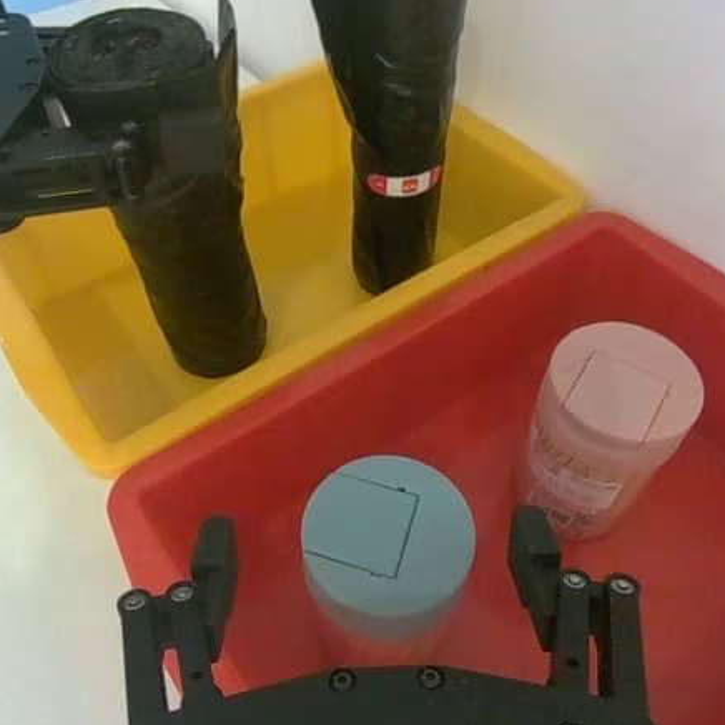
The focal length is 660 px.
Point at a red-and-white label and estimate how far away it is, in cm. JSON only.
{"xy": [383, 185], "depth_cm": 28.8}
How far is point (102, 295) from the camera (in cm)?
35.5
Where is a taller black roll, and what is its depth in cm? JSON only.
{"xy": [389, 37], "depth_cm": 23.2}
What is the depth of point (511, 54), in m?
0.297
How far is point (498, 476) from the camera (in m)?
0.281
